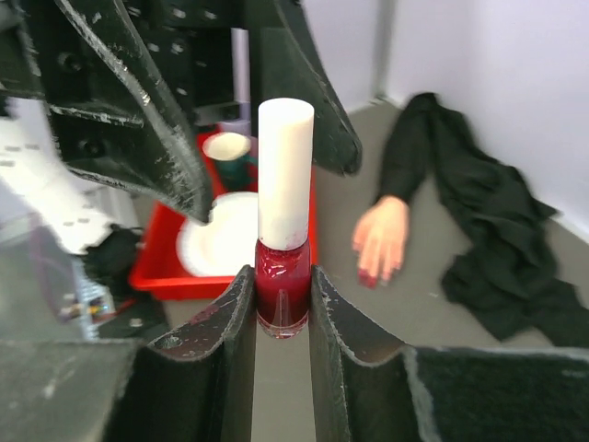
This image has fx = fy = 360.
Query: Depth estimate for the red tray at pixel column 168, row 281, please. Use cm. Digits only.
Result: 56
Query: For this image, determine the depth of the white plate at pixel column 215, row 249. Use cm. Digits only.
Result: 65
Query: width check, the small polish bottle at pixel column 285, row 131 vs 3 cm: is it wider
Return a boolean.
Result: False
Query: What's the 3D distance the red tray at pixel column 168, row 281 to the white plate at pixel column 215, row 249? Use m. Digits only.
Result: 0.12
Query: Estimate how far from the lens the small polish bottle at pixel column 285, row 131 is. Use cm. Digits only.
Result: 10
